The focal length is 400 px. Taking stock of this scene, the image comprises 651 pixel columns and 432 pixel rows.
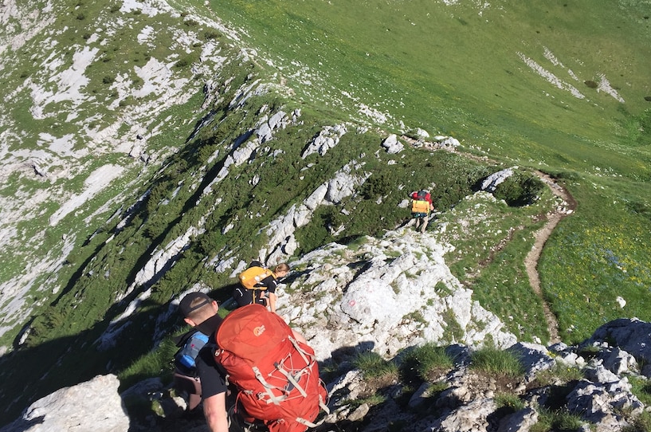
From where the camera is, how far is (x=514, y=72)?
73.2m

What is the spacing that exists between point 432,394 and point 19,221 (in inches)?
1910

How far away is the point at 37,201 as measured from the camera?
44.2 m

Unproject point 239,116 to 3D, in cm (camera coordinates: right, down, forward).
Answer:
(-853, -998, 3994)

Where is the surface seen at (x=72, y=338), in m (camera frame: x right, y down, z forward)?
(-18.88, 9.08, 31.50)

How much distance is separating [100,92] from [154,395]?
47934mm

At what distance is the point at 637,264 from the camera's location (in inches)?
931

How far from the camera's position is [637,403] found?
780cm

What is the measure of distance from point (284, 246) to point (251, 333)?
20.9 meters

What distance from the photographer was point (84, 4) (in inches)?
2153

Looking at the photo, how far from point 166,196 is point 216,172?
5501 millimetres

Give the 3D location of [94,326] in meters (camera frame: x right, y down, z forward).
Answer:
(-17.35, 8.26, 31.60)

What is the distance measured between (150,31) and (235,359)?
55.8m

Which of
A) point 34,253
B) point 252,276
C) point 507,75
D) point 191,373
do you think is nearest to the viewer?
point 191,373

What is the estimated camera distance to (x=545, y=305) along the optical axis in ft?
68.2

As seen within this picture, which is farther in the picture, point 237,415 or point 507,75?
point 507,75

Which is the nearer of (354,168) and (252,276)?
(252,276)

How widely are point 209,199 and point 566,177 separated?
1154 inches

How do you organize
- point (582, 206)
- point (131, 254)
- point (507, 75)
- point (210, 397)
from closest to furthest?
1. point (210, 397)
2. point (582, 206)
3. point (131, 254)
4. point (507, 75)

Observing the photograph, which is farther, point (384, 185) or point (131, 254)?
point (131, 254)

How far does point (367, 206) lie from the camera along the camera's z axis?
28.1m

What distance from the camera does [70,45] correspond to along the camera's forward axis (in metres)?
52.0

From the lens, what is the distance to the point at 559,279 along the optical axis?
22.1m
